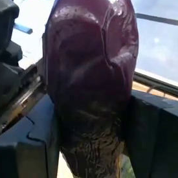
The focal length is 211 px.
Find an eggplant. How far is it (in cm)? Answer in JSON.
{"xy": [93, 55], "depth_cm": 7.4}
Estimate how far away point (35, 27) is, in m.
2.60
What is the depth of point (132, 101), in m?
0.08
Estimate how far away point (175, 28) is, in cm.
189.7
